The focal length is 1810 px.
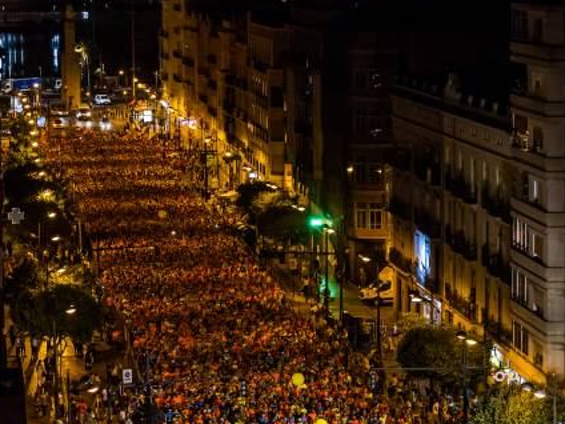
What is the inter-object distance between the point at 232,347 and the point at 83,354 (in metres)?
10.5

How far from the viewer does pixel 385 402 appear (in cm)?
6013

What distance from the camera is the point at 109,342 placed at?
75919mm

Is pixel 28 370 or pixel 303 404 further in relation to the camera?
pixel 28 370

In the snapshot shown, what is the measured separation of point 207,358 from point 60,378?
7.76m

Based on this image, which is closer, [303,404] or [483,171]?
[303,404]

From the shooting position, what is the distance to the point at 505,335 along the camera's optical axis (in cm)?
6587

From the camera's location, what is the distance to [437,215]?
76.6 meters

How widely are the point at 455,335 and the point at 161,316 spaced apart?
15987mm

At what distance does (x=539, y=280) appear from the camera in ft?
199

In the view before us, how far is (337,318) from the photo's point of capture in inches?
3142

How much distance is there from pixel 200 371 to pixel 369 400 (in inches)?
274

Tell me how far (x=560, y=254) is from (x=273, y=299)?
20587mm

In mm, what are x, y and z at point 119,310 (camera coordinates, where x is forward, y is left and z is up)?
(78261, 7063, -4238)

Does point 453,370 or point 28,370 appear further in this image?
point 28,370

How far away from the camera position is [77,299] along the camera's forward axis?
228 ft

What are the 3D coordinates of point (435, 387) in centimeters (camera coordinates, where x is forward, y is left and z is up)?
(6215, -526, -604)

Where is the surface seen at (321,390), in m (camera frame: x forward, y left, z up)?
(58.80, -1.28, -5.80)

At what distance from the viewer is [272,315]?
73.7 metres

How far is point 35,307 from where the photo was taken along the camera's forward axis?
6930cm

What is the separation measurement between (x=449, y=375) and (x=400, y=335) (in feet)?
27.6
